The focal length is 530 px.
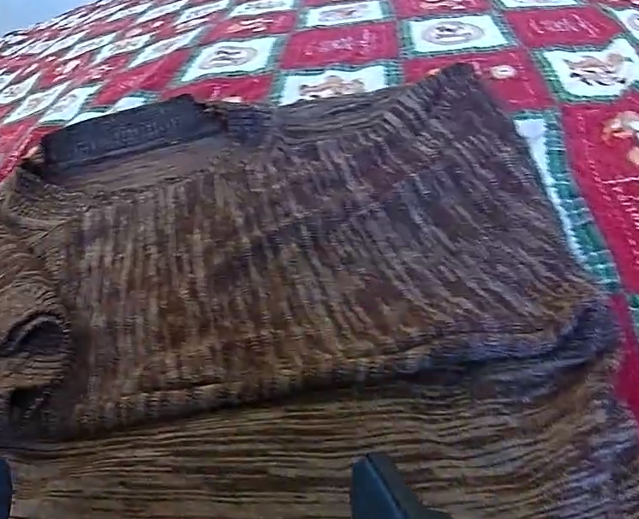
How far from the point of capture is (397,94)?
0.282m

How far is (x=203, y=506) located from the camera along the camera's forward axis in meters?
0.138

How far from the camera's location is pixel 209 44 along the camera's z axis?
0.471 metres

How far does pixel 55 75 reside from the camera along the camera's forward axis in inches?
24.73

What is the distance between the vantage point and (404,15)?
0.439 metres

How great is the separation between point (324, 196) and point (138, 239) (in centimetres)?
9.0

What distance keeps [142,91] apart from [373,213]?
283mm

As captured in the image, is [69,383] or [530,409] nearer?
[530,409]

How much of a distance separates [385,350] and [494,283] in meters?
0.047

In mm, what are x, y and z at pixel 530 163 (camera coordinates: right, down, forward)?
(96, -43, 219)

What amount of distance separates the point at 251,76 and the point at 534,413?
330mm

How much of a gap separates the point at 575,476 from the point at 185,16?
2.335 feet

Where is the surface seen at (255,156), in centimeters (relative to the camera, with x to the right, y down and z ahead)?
(-3.3, -5.6, 27.8)

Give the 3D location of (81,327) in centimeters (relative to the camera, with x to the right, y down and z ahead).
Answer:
(-9.9, 2.8, 20.2)

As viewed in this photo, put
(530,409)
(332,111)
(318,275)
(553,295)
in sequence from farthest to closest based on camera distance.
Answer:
(332,111) → (318,275) → (553,295) → (530,409)

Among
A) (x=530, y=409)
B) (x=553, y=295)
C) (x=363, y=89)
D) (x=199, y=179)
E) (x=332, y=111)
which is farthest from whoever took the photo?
(x=363, y=89)

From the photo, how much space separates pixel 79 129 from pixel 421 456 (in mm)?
310

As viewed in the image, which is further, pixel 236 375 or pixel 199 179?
pixel 199 179

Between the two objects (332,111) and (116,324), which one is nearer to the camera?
(116,324)

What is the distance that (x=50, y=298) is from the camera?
0.210m

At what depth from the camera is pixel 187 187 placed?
0.262 metres

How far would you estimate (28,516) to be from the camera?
0.447 feet

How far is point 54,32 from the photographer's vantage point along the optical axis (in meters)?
0.998
